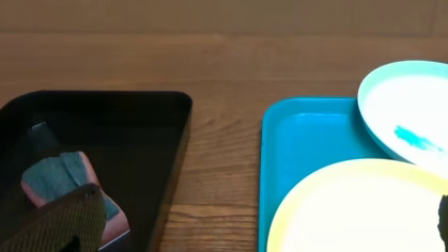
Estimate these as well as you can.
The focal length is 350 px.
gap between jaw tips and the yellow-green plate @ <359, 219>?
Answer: Close to 217 millimetres.
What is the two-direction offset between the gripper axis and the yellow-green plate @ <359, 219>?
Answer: Shift 71 millimetres to the right and 155 millimetres down.
